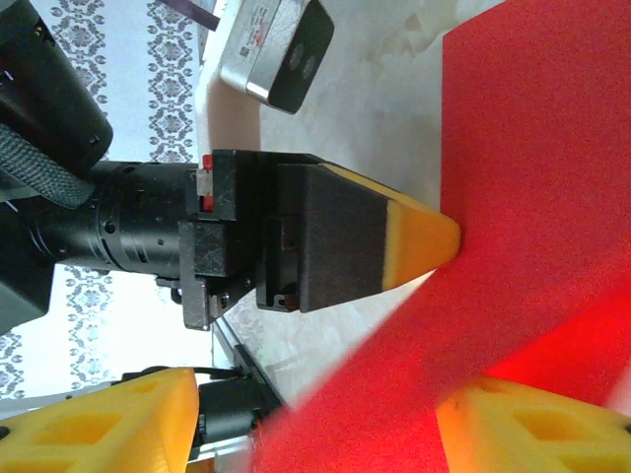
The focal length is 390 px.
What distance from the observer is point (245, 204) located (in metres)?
0.14

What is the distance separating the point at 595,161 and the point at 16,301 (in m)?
0.23

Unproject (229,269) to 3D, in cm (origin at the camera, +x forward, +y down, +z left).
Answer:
(13.6, 1.0, 3.0)

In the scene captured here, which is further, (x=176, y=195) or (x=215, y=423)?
(x=215, y=423)

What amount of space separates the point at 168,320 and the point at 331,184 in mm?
639

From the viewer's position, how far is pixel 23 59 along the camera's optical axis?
13.0 centimetres

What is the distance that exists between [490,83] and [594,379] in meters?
0.11

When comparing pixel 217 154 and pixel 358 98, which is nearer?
pixel 217 154

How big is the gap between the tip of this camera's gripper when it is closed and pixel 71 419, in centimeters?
5.1

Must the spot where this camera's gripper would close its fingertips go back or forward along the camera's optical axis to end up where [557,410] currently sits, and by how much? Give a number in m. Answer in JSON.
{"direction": "back", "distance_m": 0.023}

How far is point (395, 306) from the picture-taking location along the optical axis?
0.21 metres

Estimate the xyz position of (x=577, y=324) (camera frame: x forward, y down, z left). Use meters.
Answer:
(0.119, 0.026, -0.081)

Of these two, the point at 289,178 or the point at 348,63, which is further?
the point at 348,63

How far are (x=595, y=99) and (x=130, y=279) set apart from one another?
0.68m

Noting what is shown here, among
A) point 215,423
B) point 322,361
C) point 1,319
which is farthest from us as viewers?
point 215,423

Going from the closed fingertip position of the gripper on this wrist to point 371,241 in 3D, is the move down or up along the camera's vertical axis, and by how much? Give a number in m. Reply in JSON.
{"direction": "up", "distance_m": 0.035}

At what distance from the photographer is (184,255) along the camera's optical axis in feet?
0.45

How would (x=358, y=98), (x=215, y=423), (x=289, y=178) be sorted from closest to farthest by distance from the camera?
1. (x=289, y=178)
2. (x=358, y=98)
3. (x=215, y=423)

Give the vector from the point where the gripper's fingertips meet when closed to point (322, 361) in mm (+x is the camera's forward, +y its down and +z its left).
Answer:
(198, 55, -5)

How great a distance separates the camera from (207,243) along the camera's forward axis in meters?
0.13

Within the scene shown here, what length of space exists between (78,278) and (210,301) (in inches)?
23.32

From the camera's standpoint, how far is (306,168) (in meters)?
0.15

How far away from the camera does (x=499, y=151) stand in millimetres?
144

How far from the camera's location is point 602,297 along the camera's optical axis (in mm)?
112

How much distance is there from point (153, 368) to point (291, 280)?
32.1 centimetres

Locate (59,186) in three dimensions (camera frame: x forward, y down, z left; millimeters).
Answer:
(156, -22, 104)

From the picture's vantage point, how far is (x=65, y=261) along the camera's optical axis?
0.604 ft
